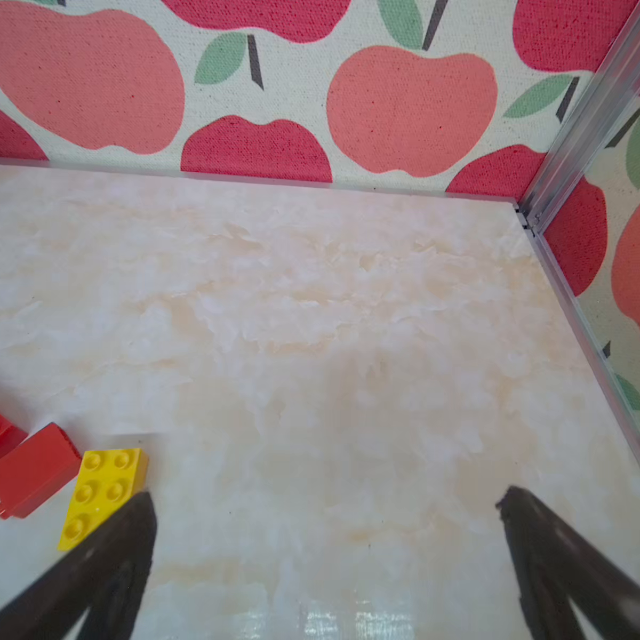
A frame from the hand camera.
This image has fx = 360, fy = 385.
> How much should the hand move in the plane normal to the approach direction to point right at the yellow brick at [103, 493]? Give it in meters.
The gripper should go 0.127 meters left and 0.088 meters down.
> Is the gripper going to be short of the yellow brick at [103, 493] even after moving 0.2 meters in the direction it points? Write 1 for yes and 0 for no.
0
